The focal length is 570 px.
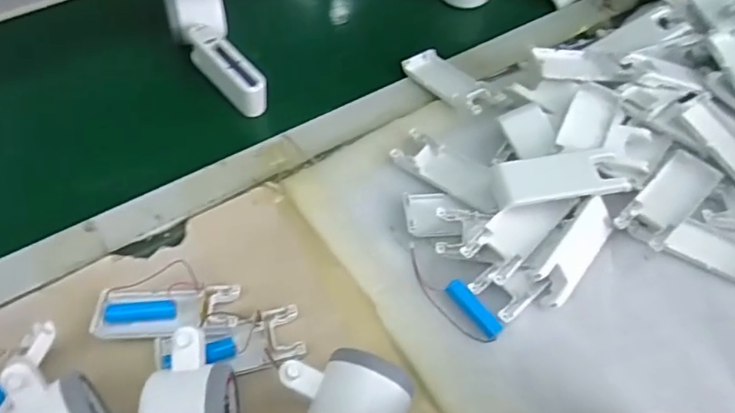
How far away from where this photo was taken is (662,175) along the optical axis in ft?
1.653

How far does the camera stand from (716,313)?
0.464 m

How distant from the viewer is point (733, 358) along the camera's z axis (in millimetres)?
446

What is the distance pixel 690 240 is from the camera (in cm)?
48.3

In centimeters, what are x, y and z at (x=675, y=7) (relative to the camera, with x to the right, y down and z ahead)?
(29.9, -19.5, 58.3)

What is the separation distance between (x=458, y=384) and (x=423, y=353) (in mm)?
32

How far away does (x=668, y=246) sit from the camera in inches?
18.88

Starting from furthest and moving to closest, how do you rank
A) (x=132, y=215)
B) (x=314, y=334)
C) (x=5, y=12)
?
(x=5, y=12) > (x=132, y=215) > (x=314, y=334)

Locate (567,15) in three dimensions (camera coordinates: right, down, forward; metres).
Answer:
(0.210, -0.203, 0.623)

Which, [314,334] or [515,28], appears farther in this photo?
[515,28]

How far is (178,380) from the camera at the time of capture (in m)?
0.356

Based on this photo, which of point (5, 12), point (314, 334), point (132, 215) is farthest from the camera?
point (5, 12)

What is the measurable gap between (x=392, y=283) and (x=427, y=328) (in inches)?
1.70

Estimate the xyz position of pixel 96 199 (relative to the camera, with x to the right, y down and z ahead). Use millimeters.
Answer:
(-321, -8, 653)

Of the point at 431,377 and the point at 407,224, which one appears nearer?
the point at 431,377

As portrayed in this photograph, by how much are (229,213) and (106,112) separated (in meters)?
0.271

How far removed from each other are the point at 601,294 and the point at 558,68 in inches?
8.01

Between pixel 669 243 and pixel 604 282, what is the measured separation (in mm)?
64

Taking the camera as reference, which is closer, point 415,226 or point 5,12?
point 415,226

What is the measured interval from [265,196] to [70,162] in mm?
303

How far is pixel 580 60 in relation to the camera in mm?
539

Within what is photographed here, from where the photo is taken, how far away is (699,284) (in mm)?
473

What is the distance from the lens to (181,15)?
0.540 metres
